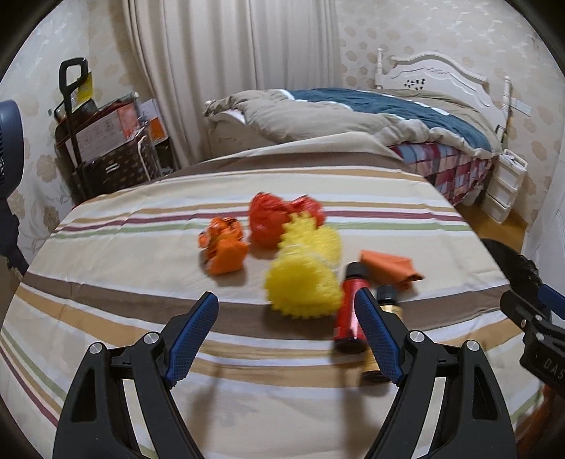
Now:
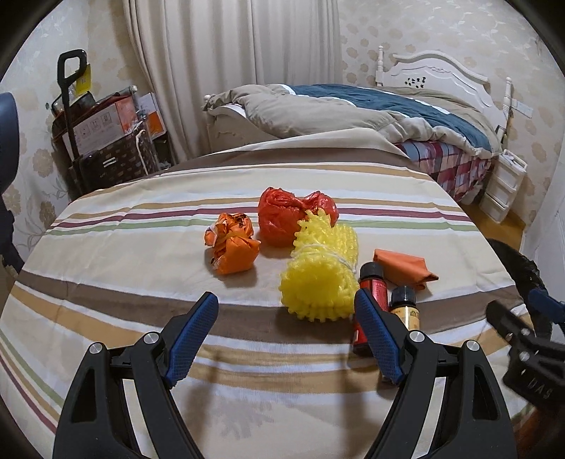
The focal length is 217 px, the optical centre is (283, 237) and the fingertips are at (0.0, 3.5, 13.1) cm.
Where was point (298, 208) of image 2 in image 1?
[285, 211]
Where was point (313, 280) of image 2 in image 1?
[293, 279]
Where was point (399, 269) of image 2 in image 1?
[384, 269]
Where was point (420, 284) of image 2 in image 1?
[404, 283]
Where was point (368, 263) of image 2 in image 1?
[352, 263]
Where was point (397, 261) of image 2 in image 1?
[383, 261]
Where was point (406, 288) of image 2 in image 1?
[391, 287]
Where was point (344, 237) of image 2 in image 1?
[326, 238]
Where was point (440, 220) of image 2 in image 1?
[431, 220]
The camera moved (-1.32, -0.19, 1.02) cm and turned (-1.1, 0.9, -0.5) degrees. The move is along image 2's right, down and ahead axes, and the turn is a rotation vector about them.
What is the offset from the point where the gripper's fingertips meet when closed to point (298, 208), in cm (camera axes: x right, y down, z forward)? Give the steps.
In image 1: (285, 211)
Lens distortion: small
Corrected for the turn = (285, 211) rotated by (1.1, -0.9, 0.5) degrees = (282, 207)
Disparity in x = 282 - 298 = -16 px
Pixels from centre = 282 - 283 = -1 px
Depth = (focal length * move right - pixels from centre * move ahead) / disparity = (217 * (-1.32) - (-1) * 1.02) / (-16) = (-286.44 - (-1.02)) / (-16) = -285.42 / (-16) = 17.8 cm
Right of the camera = (x - centre x) * depth / focal length = (298 - 283) * 17.8 / 217 = 1.2 cm
Down from the camera = (y - centre y) * depth / focal length = (208 - 237) * 17.8 / 217 = -2.4 cm
Offset = (right, down, depth) - fingertips = (1.2, -2.4, 17.8) - (0.0, 3.5, 13.1) = (1.2, -5.9, 4.7) cm
If I closed now, would that point be between the fingertips? no
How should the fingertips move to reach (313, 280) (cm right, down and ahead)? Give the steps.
In image 1: (293, 279)
Lens distortion: small
Corrected for the turn = (293, 279) rotated by (1.1, -0.9, 0.5) degrees = (289, 275)
Disparity in x = 289 - 313 = -24 px
Pixels from centre = 289 - 283 = 6 px
Depth = (focal length * move right - pixels from centre * move ahead) / disparity = (217 * (-1.32) - 6 * 1.02) / (-24) = (-286.44 - 6.12) / (-24) = -292.56 / (-24) = 12.2 cm
Right of the camera = (x - centre x) * depth / focal length = (313 - 283) * 12.2 / 217 = 1.7 cm
Down from the camera = (y - centre y) * depth / focal length = (280 - 237) * 12.2 / 217 = 2.4 cm
Offset = (right, down, depth) - fingertips = (1.7, 2.4, 12.2) - (0.0, 3.5, 13.1) = (1.7, -1.1, -0.9) cm
If I closed now, would that point be between the fingertips? maybe
